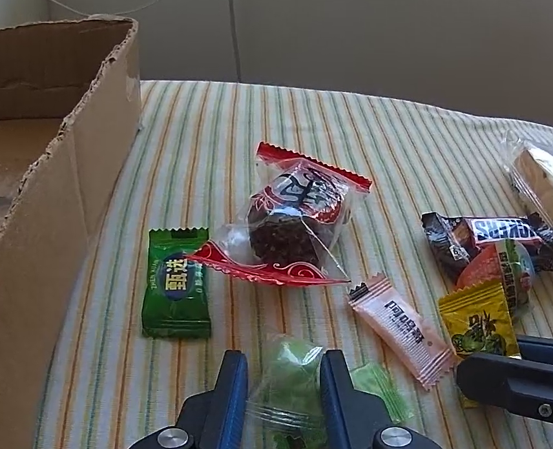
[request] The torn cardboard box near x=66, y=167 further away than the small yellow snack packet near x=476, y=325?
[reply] No
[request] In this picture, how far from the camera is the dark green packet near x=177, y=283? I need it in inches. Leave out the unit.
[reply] 5.5
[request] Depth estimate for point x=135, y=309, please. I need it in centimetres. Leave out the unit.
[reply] 13.6
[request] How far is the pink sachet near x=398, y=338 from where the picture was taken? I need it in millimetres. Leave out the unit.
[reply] 136
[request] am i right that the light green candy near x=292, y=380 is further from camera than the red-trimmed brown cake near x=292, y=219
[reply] No
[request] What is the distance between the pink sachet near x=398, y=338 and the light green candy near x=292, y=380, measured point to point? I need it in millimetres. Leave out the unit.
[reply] 47
